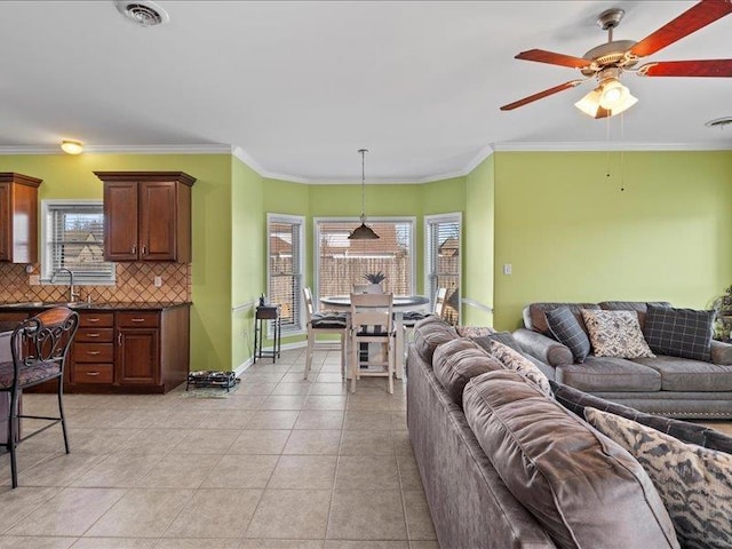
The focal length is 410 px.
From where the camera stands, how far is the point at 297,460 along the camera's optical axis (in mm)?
2762

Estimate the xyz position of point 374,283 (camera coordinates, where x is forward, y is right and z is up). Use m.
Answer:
(5.18, 0.11, -0.11)

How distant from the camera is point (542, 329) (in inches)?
159

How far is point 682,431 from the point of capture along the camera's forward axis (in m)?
1.14

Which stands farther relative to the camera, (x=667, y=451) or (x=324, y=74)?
(x=324, y=74)

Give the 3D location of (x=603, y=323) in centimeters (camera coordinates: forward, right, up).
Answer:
(371, 215, -44)

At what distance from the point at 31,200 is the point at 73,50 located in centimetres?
288

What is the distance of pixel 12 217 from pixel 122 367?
2066 millimetres

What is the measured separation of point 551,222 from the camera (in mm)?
4555

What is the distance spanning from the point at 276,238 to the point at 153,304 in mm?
2232

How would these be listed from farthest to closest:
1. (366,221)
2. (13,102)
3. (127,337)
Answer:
(366,221) → (127,337) → (13,102)

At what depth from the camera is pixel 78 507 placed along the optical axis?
2.23 m

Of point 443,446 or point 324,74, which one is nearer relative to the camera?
point 443,446

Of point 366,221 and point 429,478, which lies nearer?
point 429,478

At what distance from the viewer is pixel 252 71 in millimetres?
2852

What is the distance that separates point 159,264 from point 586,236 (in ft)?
15.8

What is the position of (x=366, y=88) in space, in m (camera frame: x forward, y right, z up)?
(3.11, 0.00, 1.41)

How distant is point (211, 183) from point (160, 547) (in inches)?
144

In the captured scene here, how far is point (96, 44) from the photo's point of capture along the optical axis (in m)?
2.51

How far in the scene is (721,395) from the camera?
3254mm

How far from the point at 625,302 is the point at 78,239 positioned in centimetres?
607

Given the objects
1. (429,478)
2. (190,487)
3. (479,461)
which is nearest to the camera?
(479,461)

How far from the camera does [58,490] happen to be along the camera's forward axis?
2404mm
